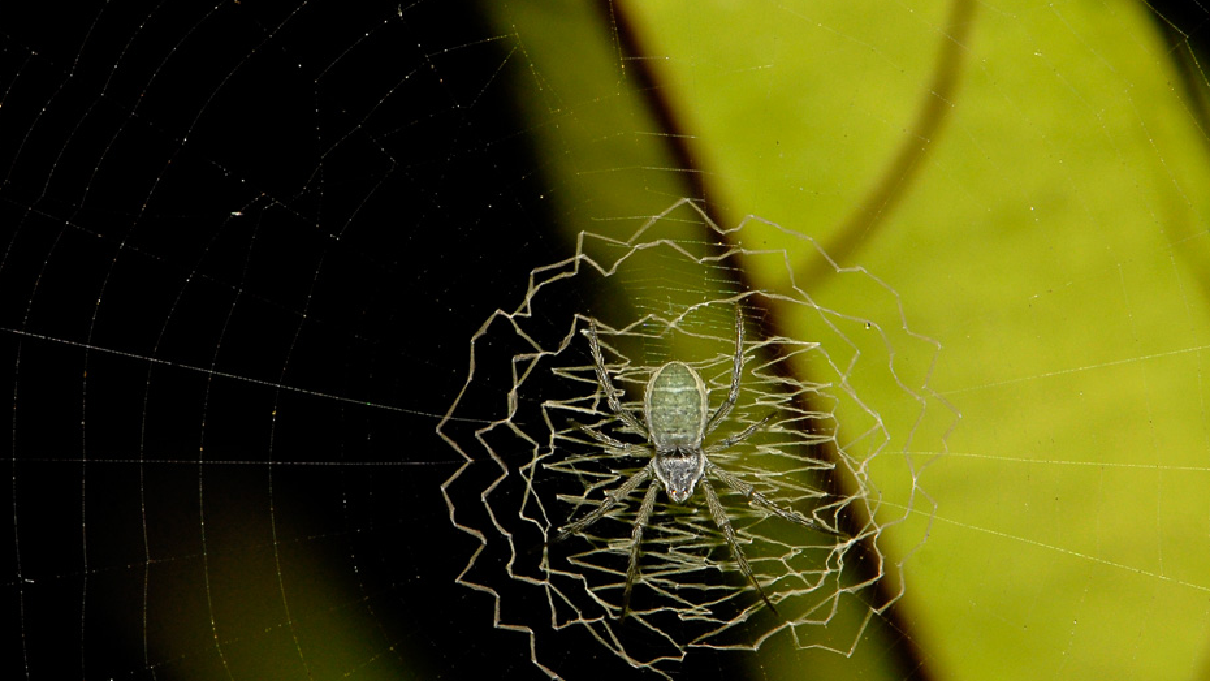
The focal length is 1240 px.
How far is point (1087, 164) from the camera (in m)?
0.05
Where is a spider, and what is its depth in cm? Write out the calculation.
Position in the image: (675, 457)
Opposite edges: (590, 328), (770, 607)
Size in pixels = √((770 − 590)² + (607 − 328)²) = 332 px
Real size ≈ 1.3 cm
Distance from the camera = focal length × real size / size in pixels = 1240 × 1.3 / 332 = 4.9 cm
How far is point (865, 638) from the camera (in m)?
0.05
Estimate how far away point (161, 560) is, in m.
0.05
